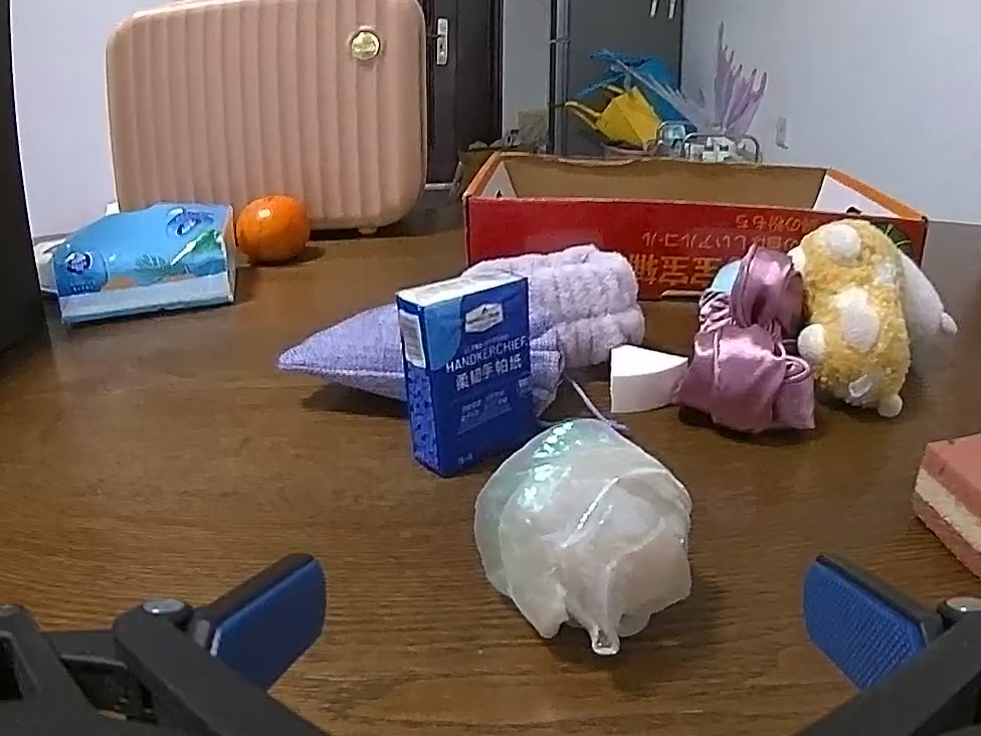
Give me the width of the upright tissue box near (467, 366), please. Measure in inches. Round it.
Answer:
2in
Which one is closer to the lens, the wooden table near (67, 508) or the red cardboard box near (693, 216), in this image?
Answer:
the wooden table
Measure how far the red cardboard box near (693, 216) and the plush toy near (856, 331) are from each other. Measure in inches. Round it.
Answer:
7in
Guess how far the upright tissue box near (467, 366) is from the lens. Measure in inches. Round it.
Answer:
12in
